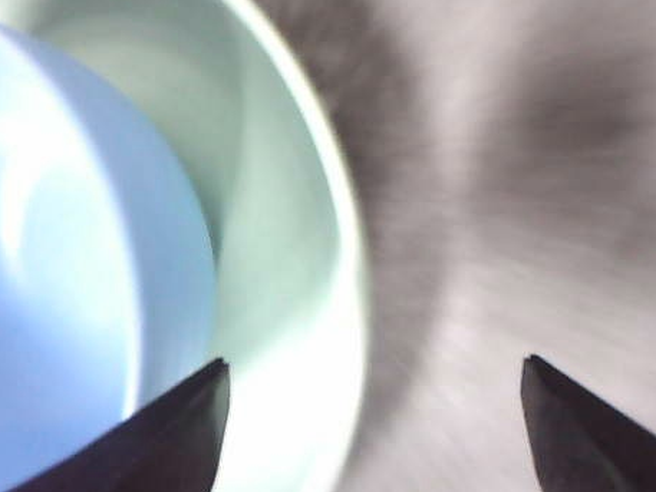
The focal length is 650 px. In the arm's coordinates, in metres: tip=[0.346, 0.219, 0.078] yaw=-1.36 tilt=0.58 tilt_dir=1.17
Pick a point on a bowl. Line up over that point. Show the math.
Bowl: pixel (19, 270)
Where the gripper would land: (461, 332)
Gap right in the image: about -0.136 m
Gap up in the image: about 0.010 m
Image right, in the arm's axes = (cos(yaw), sin(yaw)) = (cos(-1.36), sin(-1.36)) = (0.209, -0.978)
Image up, in the arm's axes = (-sin(yaw), cos(yaw)) = (0.978, 0.209)
Move = gap right * image right + gap up * image up = -0.136 * (0.209, -0.978) + 0.010 * (0.978, 0.209) = (-0.019, 0.135) m
Target = tip + move = (0.346, 0.219) + (-0.019, 0.135) = (0.327, 0.354) m
Length of the move = sqrt((-0.019)^2 + 0.135^2) = 0.136 m
Lined up to begin with (within 0.02 m)? 0.136 >= 0.02, so no
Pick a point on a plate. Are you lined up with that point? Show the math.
Plate: pixel (292, 241)
Where the gripper would land: (461, 332)
Gap right in the image: about -0.041 m
Gap up in the image: about 0.022 m
Image right, in the arm's axes = (cos(yaw), sin(yaw)) = (cos(-1.36), sin(-1.36)) = (0.209, -0.978)
Image up, in the arm's axes = (-sin(yaw), cos(yaw)) = (0.978, 0.209)
Move = gap right * image right + gap up * image up = -0.041 * (0.209, -0.978) + 0.022 * (0.978, 0.209) = (0.013, 0.045) m
Target = tip + move = (0.346, 0.219) + (0.013, 0.045) = (0.359, 0.264) m
Length of the move = sqrt(0.013^2 + 0.045^2) = 0.047 m
Lined up (within 0.02 m)? 0.047 >= 0.02, so no
